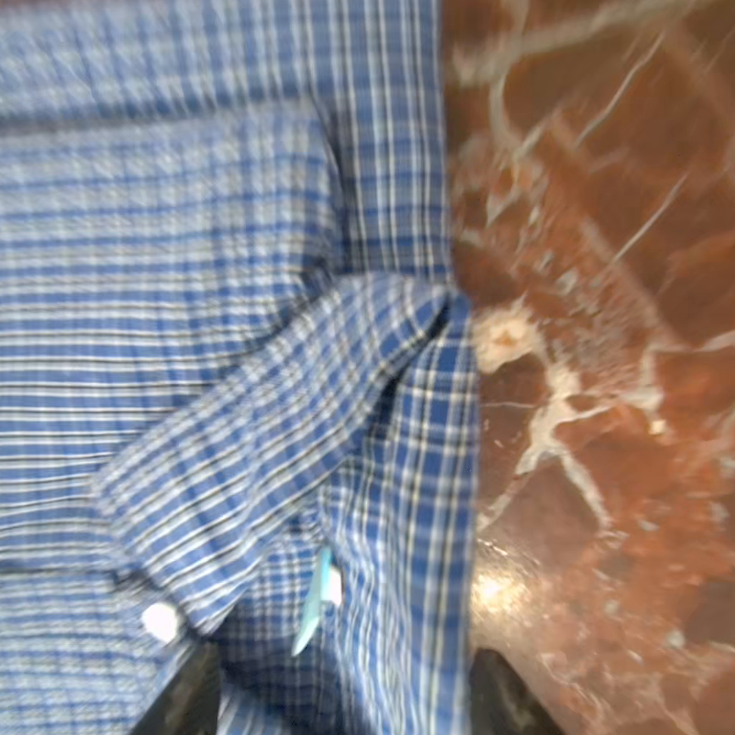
Relative to the gripper, how far over to the left or right is the folded blue checked shirt at <52, 345>? 3.2 in left.
How far to go forward till I'm level with the folded blue checked shirt at <52, 345>? 2.3 in.
Find the gripper-frame vertical offset from the pointing axis to the folded blue checked shirt at <52, 345>. 1.7 in up.
